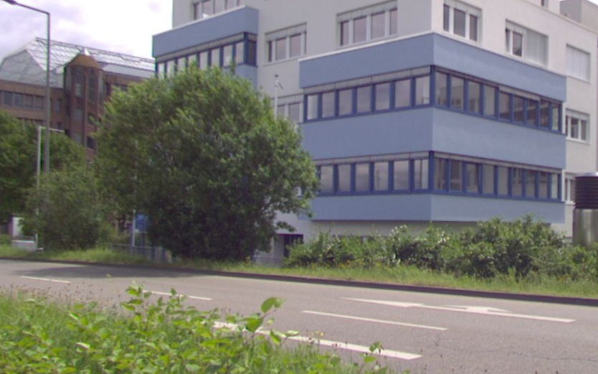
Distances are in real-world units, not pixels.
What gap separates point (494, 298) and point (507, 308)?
138 centimetres

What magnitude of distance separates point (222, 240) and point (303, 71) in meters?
16.8

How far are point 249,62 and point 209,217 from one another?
21916 millimetres

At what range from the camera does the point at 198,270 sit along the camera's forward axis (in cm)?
2080

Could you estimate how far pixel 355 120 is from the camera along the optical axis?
34.0 metres

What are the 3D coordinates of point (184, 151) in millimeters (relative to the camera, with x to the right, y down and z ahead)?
(-3250, -1009, 21953)

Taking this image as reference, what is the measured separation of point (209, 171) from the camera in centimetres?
2173

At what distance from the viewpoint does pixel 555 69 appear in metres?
38.7

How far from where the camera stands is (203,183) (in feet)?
68.7

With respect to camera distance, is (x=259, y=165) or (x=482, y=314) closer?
(x=482, y=314)

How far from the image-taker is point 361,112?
4000 cm

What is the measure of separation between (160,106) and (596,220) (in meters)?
14.0

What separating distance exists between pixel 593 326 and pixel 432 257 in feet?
45.4

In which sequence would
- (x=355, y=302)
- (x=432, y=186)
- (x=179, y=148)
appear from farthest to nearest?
(x=432, y=186), (x=179, y=148), (x=355, y=302)

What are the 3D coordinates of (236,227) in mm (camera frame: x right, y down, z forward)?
(-1796, 1188, 22286)

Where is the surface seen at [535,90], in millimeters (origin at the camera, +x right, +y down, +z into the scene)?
(12229, -4914, 35793)

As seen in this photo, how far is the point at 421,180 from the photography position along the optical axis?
35547 millimetres

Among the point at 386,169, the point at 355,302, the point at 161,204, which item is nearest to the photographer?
the point at 355,302

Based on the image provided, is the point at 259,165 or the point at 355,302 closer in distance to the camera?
the point at 355,302

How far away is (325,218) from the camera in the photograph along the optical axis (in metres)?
35.3

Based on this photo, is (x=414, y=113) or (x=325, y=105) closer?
(x=414, y=113)

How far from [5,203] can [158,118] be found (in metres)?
51.0

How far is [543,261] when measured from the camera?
2005 centimetres
